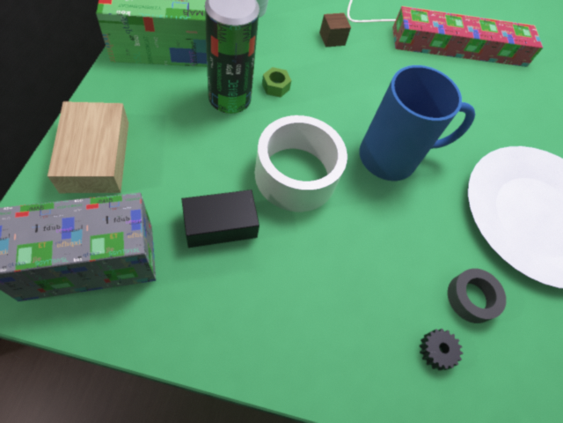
Given the block near column 334, row 29 and the mug near column 408, row 130, return the one closer to the camera. Format: JSON

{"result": "mug"}

How much more remote from the camera is pixel column 49, row 353 than pixel column 262, row 323? In cm, please. Format: JSON

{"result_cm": 57.0}

quick q: the box near column 465, row 37 under 30 cm from the cam? Format: JSON

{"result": false}

For my depth test, please say which of pixel column 334, row 105 and pixel column 370, row 404 is the farther object. Format: JSON

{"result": "pixel column 334, row 105"}

Is it more than 20 cm from the camera to pixel column 79, row 174? Format: JSON

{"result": true}

For this image, determine the depth of pixel column 62, row 174. In cm, please. Format: JSON

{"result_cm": 40.7}

